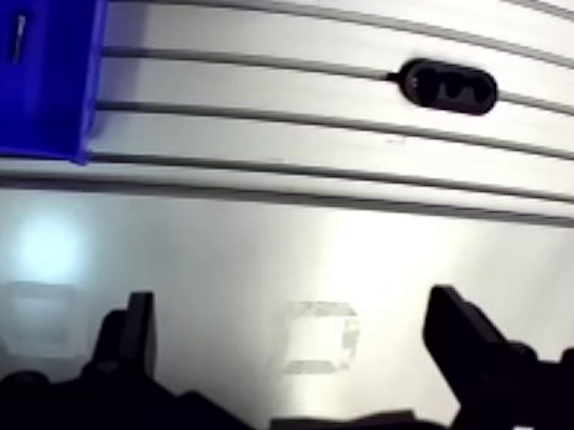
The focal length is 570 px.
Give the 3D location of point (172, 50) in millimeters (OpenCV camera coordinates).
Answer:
(-98, -146, 477)

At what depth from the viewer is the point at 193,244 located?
53.9 cm

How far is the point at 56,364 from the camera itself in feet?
1.924

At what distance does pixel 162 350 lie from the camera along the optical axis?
1.926 feet

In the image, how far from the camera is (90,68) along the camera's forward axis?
1.310 feet

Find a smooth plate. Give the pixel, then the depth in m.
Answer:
(206, 250), 0.545 m

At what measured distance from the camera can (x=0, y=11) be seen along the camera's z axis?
1.326 feet

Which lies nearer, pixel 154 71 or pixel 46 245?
pixel 154 71

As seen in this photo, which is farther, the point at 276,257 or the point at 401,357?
the point at 401,357

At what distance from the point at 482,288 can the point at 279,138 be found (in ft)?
0.983

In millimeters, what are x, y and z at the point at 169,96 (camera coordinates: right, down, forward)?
(-103, -107, 487)

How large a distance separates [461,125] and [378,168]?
0.321 ft

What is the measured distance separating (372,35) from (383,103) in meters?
0.065

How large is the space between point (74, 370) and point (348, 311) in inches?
12.26

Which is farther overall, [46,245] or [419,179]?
[419,179]

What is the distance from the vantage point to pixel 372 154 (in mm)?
542

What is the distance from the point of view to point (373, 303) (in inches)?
23.72

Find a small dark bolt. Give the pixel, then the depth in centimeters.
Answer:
(21,33), 42.8 centimeters

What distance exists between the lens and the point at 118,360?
12.1 centimetres

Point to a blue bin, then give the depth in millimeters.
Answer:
[33, 60], 452 millimeters
